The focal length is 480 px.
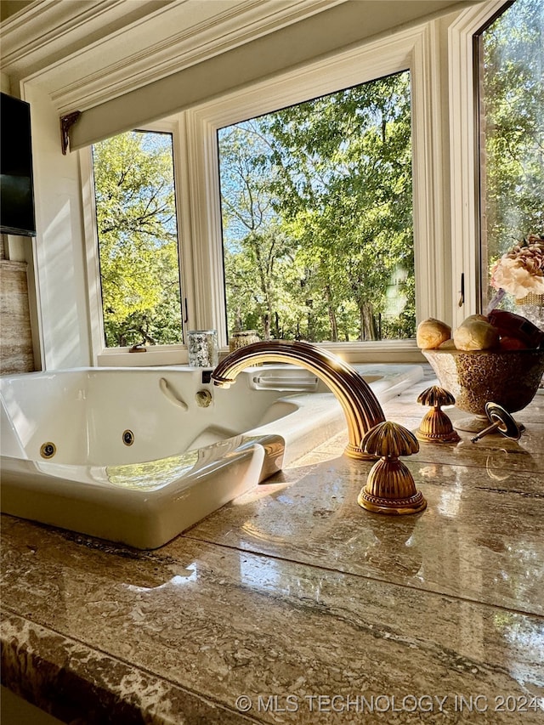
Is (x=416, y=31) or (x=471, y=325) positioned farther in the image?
(x=416, y=31)

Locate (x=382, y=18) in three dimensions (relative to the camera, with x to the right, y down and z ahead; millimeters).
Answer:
(357, -1108, 1551)

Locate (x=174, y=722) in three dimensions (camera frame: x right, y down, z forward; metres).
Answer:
(-0.05, 0.17, 0.23)

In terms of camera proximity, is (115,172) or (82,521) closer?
(82,521)

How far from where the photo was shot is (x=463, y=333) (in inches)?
29.7

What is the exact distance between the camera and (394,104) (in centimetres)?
187

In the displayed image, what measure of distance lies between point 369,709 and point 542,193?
148 cm

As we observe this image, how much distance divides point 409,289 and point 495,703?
1.76m

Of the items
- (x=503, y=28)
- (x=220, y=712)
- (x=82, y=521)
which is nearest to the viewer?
(x=220, y=712)

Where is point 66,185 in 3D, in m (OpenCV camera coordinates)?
(-1.00, -0.86, 2.34)

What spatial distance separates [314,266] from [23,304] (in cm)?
132

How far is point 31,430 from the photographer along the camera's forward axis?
5.91 feet

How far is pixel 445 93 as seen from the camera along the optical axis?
171 centimetres

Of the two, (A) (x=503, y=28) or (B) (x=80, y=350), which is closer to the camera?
(A) (x=503, y=28)

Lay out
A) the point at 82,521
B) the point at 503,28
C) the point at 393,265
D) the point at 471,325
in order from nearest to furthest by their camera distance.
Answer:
the point at 82,521
the point at 471,325
the point at 503,28
the point at 393,265

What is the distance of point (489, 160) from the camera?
1.59 meters

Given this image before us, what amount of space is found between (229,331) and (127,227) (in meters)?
0.75

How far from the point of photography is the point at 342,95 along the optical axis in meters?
1.97

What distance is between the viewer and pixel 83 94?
7.24 ft

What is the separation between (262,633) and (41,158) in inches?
97.9

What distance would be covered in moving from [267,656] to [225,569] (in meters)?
0.11

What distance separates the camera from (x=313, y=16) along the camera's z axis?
5.46 ft

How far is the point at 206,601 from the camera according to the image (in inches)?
13.1
